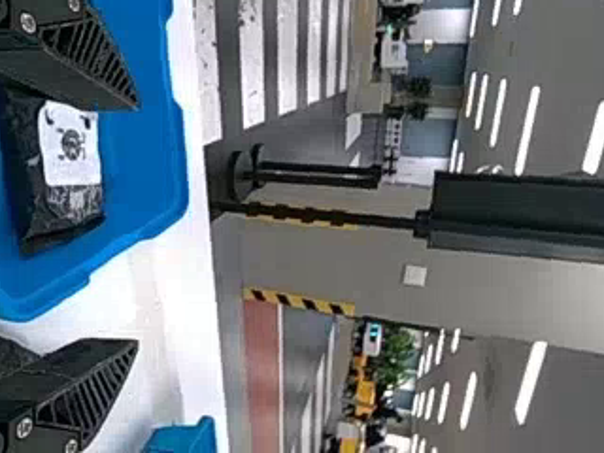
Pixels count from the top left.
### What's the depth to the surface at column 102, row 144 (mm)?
Approximately 421 mm

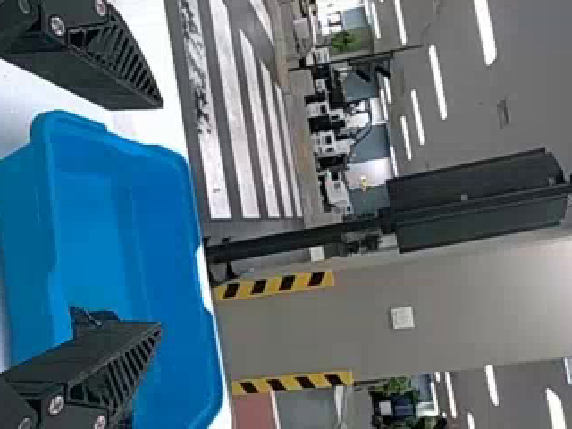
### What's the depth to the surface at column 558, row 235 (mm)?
Approximately 2282 mm

